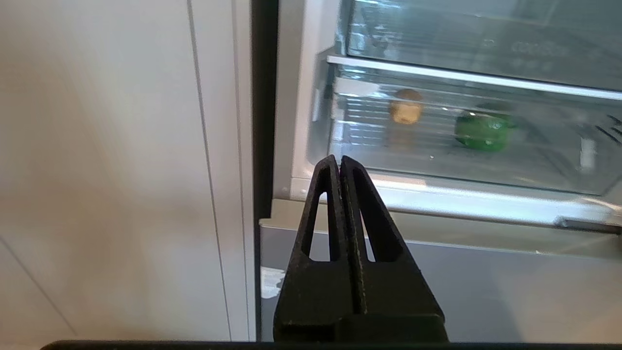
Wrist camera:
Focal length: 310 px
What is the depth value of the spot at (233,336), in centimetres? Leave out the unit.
89.9
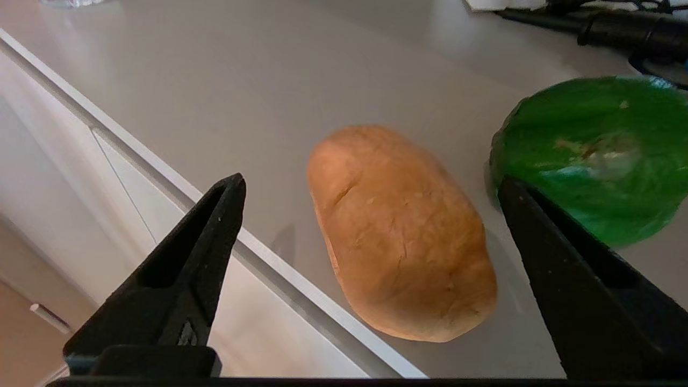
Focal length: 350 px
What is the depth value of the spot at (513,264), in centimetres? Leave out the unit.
16.7
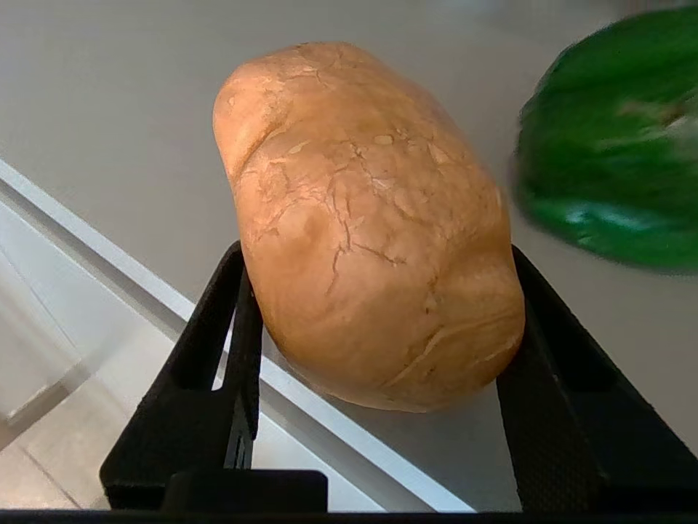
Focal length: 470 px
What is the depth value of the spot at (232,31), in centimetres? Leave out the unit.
23.2
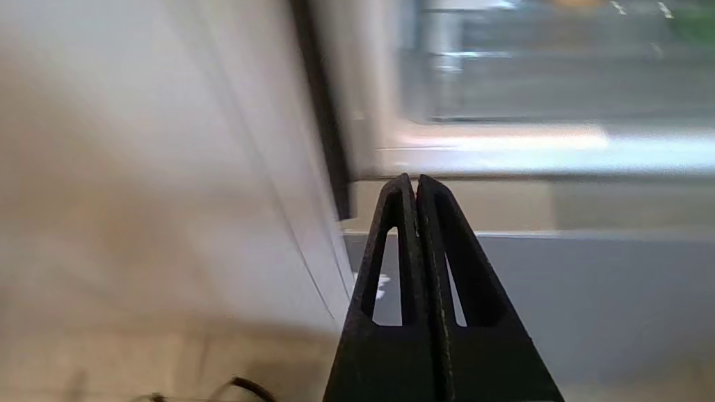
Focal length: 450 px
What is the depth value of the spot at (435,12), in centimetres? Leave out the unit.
39.4
